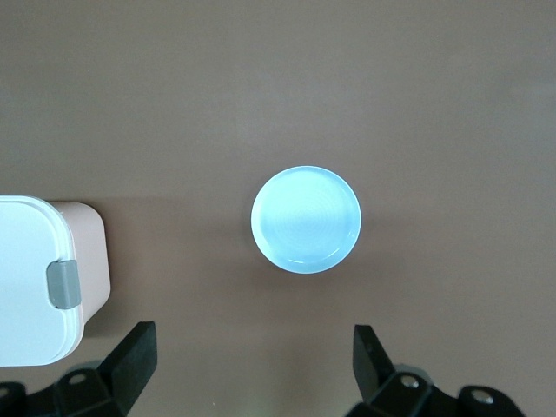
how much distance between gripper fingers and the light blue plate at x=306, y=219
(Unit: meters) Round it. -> approx. 0.42 m
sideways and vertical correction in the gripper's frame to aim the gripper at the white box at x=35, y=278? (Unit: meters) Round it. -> 0.31 m left, then 0.06 m down
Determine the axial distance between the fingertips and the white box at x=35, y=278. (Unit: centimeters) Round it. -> approx. 27 cm
